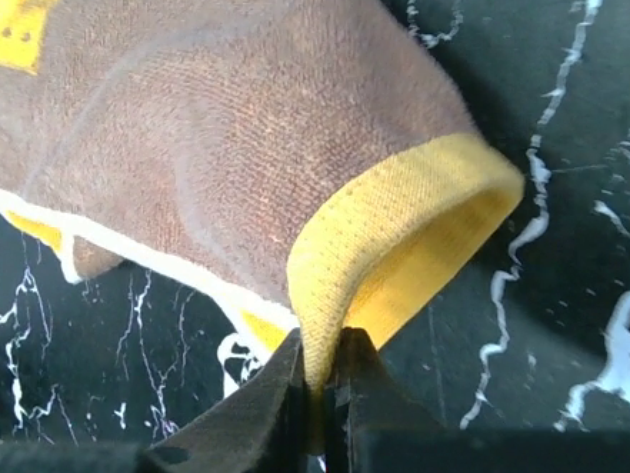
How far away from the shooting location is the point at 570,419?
0.586 feet

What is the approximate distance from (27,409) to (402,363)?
270 mm

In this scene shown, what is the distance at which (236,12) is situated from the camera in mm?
182

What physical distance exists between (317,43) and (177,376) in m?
0.180

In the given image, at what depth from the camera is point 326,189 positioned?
0.141 meters

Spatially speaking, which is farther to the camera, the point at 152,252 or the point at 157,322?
the point at 157,322

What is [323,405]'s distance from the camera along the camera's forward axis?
0.117 m

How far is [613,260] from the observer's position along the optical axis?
0.533ft

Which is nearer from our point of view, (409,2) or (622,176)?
(622,176)

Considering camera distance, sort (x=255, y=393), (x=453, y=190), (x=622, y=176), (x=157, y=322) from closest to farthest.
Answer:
1. (x=255, y=393)
2. (x=453, y=190)
3. (x=622, y=176)
4. (x=157, y=322)

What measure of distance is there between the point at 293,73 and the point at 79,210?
0.102m

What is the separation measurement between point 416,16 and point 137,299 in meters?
0.180

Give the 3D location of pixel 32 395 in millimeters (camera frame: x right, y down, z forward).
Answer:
(-166, 94, 372)

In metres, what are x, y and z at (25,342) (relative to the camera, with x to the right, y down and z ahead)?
(-0.165, 0.061, 0.362)

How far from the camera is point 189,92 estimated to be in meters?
0.176

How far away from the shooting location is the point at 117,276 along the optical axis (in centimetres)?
29.6

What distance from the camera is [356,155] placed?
0.143 metres

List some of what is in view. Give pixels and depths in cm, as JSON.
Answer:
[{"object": "brown cloth", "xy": [209, 162], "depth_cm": 16.7}]
